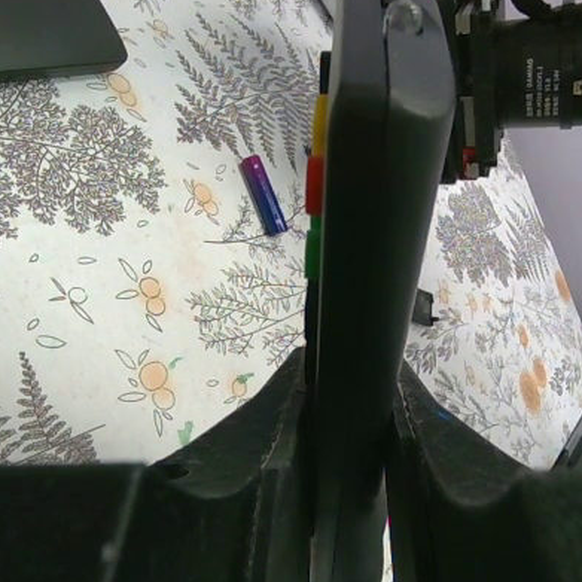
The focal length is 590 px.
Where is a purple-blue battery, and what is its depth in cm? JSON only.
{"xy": [253, 170], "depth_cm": 30.1}
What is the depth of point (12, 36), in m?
0.21
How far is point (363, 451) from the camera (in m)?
0.09
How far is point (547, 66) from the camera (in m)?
0.29
